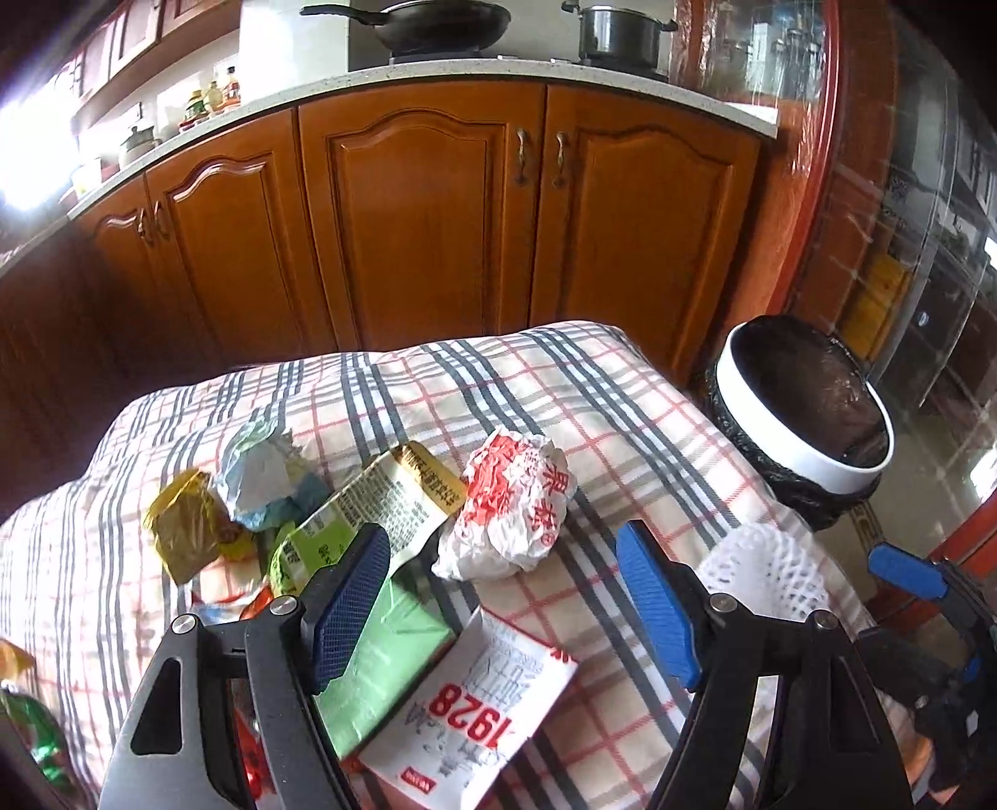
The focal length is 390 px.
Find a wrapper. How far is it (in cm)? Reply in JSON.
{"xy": [508, 505], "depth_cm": 18.3}
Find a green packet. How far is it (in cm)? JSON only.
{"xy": [387, 655], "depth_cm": 13.5}
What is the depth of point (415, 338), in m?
0.875
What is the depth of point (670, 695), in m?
0.154
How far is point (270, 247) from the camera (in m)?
0.674
